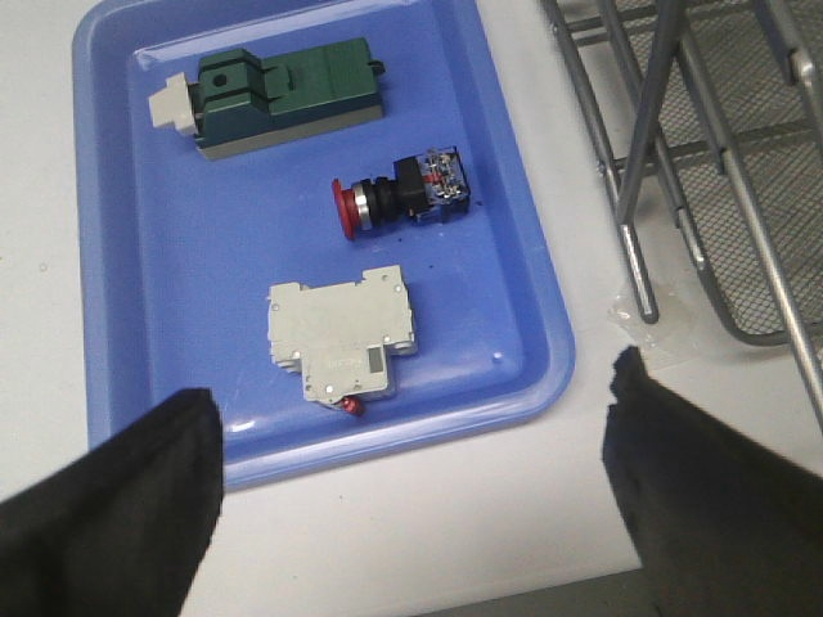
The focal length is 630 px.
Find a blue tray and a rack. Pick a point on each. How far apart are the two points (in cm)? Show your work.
Blue tray: pixel (187, 237), depth ≈ 39.7 cm
Rack: pixel (747, 185), depth ≈ 23.9 cm
Offset across the image ≈ 26.7 cm
Depth offset = 39.7 - 23.9 = 15.8 cm
Total distance = sqrt(offset across the image^2 + depth offset^2) = sqrt(26.7^2 + 15.8^2) = 31.0 cm
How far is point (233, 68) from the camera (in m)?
0.375
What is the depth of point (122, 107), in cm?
42.5
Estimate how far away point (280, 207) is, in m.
0.398
